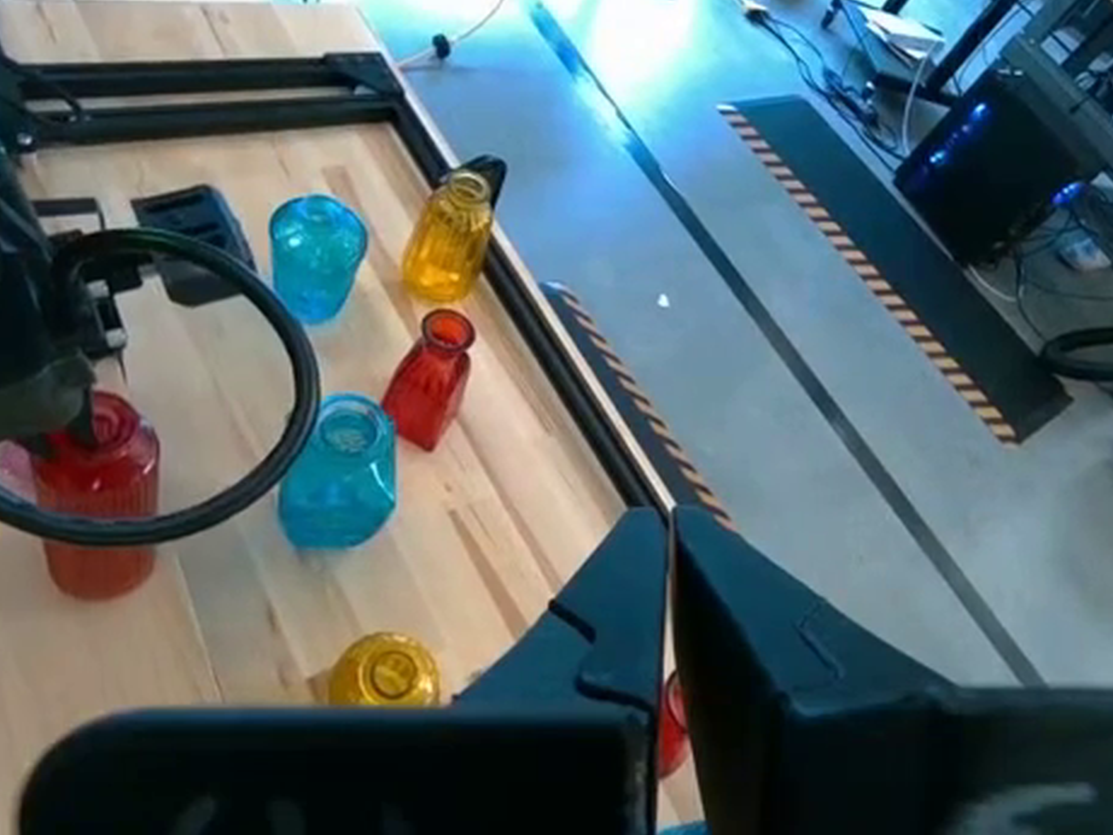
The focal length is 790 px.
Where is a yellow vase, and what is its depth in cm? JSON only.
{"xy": [445, 249], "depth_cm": 64.1}
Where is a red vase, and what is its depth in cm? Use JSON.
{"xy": [423, 394], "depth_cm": 55.8}
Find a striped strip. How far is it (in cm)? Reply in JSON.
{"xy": [843, 244], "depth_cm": 257.5}
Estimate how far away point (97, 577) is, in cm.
40.5
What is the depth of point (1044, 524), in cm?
220.1
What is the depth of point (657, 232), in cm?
224.4
